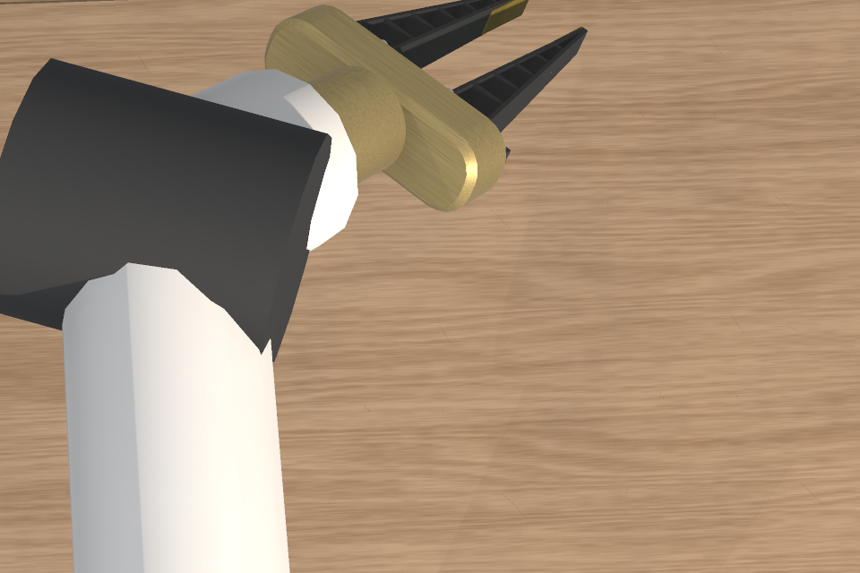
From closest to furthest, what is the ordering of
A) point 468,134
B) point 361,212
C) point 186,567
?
point 186,567 < point 468,134 < point 361,212

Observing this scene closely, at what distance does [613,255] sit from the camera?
50.21 inches

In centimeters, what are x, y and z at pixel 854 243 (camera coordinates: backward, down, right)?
(-128.2, -2.5, 24.5)

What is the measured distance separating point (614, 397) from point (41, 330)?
325 millimetres

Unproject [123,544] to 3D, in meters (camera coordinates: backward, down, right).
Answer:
(-0.695, 0.081, -0.096)

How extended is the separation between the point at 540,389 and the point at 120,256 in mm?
560

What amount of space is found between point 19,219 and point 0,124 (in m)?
0.57

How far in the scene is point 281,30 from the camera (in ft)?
2.85

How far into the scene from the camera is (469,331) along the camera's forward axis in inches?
49.70

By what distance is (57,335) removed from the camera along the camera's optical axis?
1.25m

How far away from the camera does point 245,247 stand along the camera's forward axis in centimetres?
72.0

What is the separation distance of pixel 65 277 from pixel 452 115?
18.5 centimetres

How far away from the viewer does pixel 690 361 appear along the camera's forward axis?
1.26 m

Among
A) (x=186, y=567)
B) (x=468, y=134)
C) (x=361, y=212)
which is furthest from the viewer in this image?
(x=361, y=212)

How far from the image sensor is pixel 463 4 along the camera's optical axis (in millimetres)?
936

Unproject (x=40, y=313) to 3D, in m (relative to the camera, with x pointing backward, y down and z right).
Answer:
(-0.749, 0.009, -0.131)

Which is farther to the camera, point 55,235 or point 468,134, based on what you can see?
point 468,134

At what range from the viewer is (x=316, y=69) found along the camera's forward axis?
0.86 m

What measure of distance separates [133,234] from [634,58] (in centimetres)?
63.0

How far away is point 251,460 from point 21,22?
2.110 feet

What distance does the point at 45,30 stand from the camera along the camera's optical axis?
1294mm

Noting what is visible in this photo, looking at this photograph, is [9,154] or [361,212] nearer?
[9,154]

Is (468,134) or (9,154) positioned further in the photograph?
(468,134)
